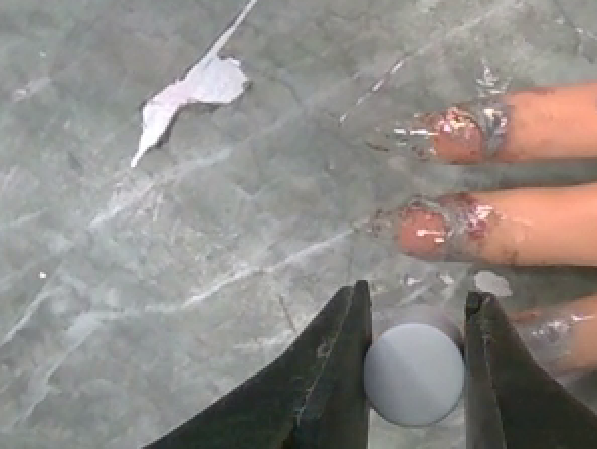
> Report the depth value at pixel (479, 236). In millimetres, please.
The depth is 172 millimetres.
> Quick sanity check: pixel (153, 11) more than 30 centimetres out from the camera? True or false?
False.
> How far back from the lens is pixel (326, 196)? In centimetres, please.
Estimated at 20.3 centimetres.
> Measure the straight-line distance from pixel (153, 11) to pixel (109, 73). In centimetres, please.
Somewhere around 1.9 centimetres.
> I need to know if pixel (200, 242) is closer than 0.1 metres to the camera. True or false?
False.
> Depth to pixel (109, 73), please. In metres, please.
0.219 metres from the camera.
